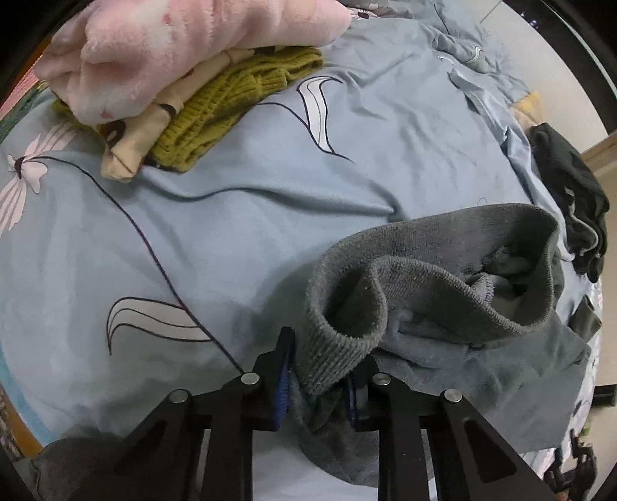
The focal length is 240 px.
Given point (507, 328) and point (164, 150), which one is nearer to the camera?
point (507, 328)

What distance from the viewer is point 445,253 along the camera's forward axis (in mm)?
124

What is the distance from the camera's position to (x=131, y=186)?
123 mm

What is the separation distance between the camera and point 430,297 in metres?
0.108

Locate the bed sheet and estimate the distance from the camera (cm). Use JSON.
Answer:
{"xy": [231, 215], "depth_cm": 13.0}

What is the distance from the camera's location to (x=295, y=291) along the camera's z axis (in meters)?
0.130

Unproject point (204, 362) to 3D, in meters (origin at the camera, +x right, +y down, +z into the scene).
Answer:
(-0.056, 0.050, 0.107)

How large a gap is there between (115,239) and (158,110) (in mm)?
86

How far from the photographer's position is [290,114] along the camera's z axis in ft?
0.499

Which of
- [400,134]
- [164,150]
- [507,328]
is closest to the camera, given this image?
[507,328]

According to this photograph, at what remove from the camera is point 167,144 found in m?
0.117

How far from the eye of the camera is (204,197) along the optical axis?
0.430 ft

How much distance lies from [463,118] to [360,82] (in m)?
0.160

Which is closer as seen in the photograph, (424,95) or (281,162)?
(281,162)

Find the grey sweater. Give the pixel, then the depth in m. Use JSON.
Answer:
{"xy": [443, 292], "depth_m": 0.103}

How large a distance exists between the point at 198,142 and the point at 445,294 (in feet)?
0.602

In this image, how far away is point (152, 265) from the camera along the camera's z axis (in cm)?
11.5

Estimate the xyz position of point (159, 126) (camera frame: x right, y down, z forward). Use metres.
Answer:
(-0.093, -0.086, 0.103)

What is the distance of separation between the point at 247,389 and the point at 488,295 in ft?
0.537
